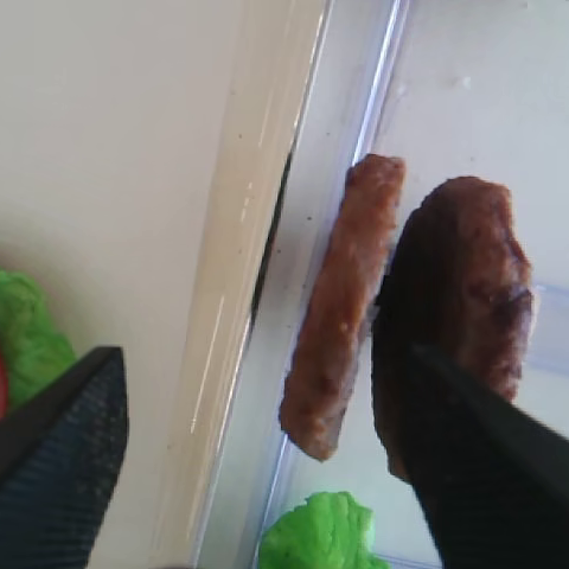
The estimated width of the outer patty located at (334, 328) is 13 millimeters.
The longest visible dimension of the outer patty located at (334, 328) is 77 millimeters.
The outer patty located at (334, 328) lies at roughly 130 millimeters from the camera.
